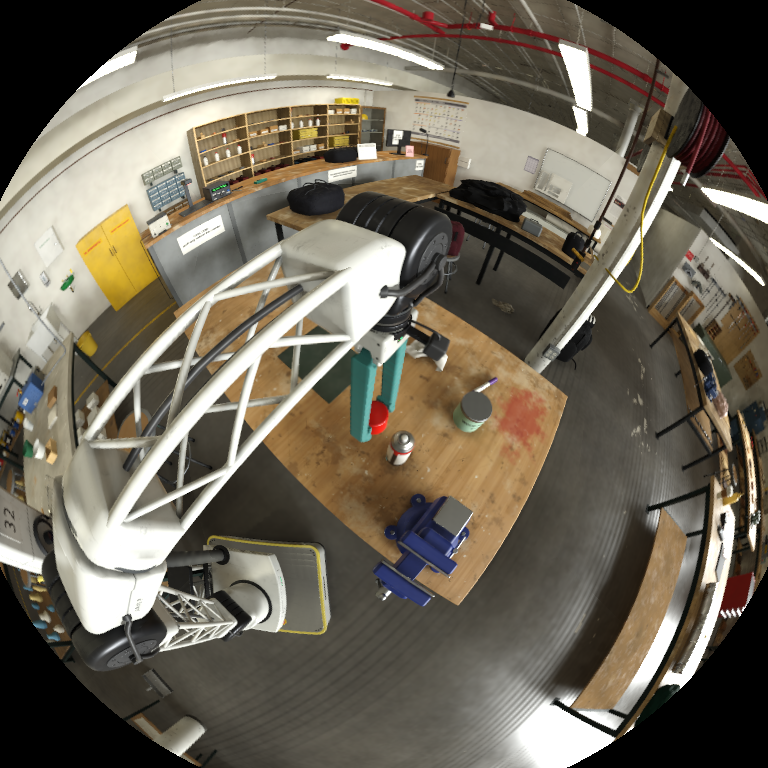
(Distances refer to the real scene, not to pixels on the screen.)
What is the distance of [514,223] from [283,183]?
8.161ft

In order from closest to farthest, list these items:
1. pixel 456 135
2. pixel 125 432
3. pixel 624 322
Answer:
1. pixel 125 432
2. pixel 624 322
3. pixel 456 135

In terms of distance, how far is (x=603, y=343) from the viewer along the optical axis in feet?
8.12

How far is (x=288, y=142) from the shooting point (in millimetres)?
2715

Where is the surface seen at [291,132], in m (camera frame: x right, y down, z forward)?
(-1.540, -4.186, 2.587)

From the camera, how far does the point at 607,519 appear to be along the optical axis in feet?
4.51

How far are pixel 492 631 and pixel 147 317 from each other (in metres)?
4.54

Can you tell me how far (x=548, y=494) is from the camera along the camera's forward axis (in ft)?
4.98

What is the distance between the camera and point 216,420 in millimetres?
1634

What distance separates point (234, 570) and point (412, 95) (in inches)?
275.57

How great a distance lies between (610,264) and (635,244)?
0.769 feet

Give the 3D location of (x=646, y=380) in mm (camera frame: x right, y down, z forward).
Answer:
(3702, -49, 2254)

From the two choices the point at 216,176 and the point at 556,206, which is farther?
the point at 556,206

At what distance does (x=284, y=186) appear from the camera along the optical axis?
2.11 meters

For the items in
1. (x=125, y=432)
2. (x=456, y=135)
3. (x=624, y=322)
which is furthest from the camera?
(x=456, y=135)

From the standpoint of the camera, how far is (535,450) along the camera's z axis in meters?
0.80

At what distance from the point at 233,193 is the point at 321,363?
2.96m

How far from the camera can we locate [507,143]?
8.881 ft

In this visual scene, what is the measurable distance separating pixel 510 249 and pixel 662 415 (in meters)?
3.09

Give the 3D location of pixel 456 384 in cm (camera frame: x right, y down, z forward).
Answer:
(26.8, 0.2, 92.3)

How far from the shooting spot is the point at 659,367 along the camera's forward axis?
2462 mm

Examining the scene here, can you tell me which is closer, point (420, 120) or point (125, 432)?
point (125, 432)

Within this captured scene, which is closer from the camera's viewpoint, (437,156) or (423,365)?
(423,365)
